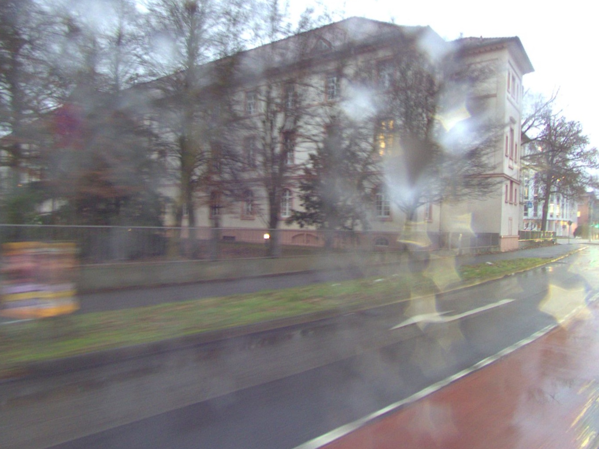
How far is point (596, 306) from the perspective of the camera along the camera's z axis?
9.17 metres

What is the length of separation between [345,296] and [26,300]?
5.93 m

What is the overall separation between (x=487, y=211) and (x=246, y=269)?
71.6 feet

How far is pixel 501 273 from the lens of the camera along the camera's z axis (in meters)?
15.1

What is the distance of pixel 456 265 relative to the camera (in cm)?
1696

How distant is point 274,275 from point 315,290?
2.67m

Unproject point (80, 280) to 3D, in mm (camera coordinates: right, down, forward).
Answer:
(-4430, 1086, 8548)

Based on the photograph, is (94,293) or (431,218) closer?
(94,293)

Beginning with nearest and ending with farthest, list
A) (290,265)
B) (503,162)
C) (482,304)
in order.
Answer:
(482,304) < (290,265) < (503,162)

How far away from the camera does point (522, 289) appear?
39.4ft

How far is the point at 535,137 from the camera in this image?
34648 mm

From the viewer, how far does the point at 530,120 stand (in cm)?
3598

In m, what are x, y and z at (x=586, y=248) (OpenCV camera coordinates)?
(25.14, 2.02, 40.63)

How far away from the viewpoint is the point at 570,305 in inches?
366

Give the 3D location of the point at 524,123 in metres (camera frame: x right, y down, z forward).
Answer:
(16.17, -7.00, 32.97)

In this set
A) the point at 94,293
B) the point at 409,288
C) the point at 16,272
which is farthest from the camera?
the point at 409,288

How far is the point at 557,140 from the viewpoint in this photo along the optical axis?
110 feet

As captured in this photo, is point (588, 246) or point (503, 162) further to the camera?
point (588, 246)

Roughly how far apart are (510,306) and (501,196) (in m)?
21.4

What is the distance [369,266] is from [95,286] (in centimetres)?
960

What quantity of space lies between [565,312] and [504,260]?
1231cm

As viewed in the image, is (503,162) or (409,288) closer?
(409,288)

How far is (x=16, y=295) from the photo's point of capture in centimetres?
493
